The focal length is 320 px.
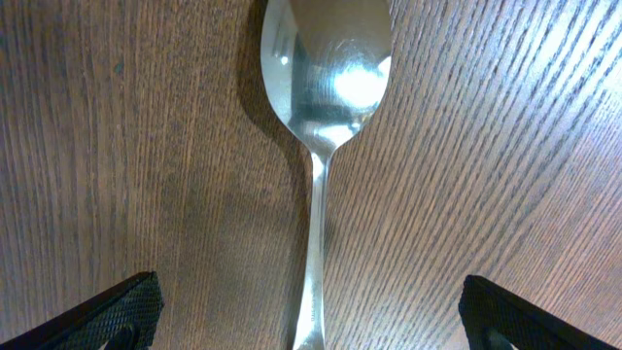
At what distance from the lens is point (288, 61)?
101 mm

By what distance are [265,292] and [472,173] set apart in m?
0.103

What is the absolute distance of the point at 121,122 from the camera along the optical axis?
0.379 ft

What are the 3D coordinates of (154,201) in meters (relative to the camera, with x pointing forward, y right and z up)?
(0.127, -0.062, -0.011)

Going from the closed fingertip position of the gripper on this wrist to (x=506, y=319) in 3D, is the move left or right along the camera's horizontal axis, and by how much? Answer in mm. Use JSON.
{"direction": "right", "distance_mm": 47}

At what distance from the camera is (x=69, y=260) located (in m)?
0.136

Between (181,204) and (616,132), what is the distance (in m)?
0.174

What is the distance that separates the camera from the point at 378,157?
4.83 inches

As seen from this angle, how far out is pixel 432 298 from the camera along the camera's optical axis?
0.487 ft

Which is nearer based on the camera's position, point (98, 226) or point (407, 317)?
point (98, 226)

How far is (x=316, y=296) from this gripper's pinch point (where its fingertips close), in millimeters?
55

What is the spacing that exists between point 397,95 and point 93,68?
0.108 m

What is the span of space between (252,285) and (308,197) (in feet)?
0.166

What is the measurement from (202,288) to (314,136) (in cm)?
8.9

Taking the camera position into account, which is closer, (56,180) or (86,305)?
(86,305)

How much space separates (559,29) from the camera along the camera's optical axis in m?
0.108

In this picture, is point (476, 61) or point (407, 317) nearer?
point (476, 61)

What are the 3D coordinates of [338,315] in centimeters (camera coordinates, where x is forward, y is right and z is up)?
(15.0, 1.5, -6.8)

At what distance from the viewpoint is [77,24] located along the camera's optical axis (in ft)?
0.340

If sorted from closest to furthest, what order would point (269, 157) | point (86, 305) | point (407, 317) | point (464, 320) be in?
point (86, 305)
point (464, 320)
point (269, 157)
point (407, 317)

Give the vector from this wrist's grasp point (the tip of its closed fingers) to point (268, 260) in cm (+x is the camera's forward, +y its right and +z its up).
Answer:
(4.3, -1.7, -0.3)

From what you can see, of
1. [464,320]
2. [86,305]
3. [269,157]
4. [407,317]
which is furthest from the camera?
[407,317]

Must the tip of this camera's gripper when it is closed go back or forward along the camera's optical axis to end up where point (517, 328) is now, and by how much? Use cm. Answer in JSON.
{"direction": "back", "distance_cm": 2.5}

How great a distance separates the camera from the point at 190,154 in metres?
0.120

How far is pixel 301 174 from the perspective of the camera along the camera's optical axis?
0.124 meters

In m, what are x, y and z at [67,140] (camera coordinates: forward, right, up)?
(0.117, -0.090, 0.013)

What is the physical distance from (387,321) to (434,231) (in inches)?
2.06
